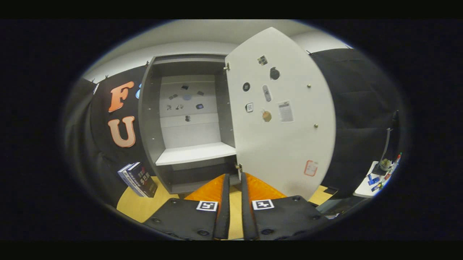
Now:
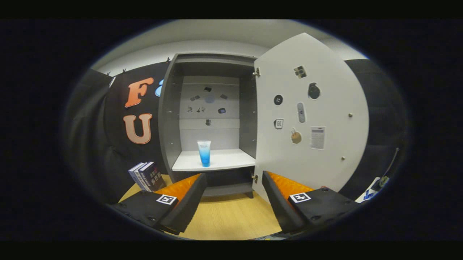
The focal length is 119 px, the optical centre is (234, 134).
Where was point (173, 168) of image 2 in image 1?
[157, 163]
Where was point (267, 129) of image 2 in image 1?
[240, 114]
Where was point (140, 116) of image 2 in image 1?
[123, 119]
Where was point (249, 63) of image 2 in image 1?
[221, 60]
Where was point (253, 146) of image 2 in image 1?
[231, 136]
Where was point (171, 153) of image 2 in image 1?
[154, 151]
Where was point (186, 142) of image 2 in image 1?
[168, 139]
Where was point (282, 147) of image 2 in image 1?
[256, 129]
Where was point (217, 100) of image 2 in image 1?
[194, 97]
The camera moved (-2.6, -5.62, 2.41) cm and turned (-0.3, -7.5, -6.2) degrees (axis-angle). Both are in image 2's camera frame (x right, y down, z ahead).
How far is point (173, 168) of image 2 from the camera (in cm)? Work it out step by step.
Match in image 1: (157, 163)
Lens distortion: too large to triangulate
Estimated depth ≈ 40.6 cm
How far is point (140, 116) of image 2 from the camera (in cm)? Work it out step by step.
Match in image 1: (123, 119)
Lens distortion: too large to triangulate
Estimated depth ≈ 68.8 cm
